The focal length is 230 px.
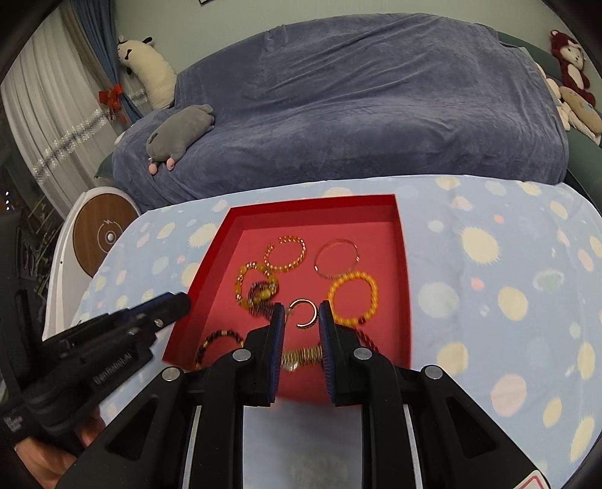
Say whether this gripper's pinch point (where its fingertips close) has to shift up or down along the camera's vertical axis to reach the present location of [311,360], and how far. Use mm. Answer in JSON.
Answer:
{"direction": "down", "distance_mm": 68}

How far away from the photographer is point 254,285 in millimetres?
279

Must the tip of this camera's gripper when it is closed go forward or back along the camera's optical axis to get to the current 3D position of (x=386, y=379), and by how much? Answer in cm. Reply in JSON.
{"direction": "back", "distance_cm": 7.0}

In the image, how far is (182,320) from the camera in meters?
0.237

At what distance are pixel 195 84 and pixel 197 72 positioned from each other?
0.303ft

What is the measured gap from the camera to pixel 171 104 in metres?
1.205

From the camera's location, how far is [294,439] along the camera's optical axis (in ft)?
0.544

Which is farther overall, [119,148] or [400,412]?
[119,148]

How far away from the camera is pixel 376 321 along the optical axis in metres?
0.225

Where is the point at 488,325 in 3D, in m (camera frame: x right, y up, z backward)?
(0.197, -0.076, -0.180)

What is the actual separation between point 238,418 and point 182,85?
5.853 ft

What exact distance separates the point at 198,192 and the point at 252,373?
39.91 inches

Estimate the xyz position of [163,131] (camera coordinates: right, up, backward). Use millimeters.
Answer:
(-681, 600, -880)

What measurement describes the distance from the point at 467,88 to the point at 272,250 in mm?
1119

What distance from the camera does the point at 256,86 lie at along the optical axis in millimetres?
1005

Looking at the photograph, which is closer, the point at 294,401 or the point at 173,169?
the point at 294,401

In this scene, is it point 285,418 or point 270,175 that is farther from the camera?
point 270,175

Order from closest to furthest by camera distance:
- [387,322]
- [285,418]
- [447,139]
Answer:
1. [285,418]
2. [387,322]
3. [447,139]

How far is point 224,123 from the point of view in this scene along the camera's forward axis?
3.646ft

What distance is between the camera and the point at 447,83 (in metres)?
0.679

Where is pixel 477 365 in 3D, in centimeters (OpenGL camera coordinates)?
(17.0, -10.9, -16.0)

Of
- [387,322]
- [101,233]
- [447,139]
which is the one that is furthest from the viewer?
[101,233]

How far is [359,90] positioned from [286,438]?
1153 millimetres

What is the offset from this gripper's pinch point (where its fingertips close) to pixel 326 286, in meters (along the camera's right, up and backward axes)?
(0.027, -0.001, -0.141)

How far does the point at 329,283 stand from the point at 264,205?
144 mm

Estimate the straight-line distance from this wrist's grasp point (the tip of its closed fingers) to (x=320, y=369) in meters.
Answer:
0.111

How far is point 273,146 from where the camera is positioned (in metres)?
0.781
